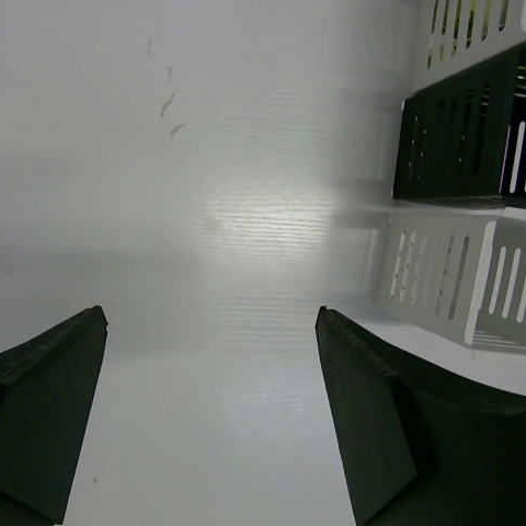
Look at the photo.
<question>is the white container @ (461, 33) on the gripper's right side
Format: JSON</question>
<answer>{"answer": true}</answer>
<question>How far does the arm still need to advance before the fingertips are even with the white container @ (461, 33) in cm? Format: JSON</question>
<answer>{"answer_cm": 20.0}</answer>
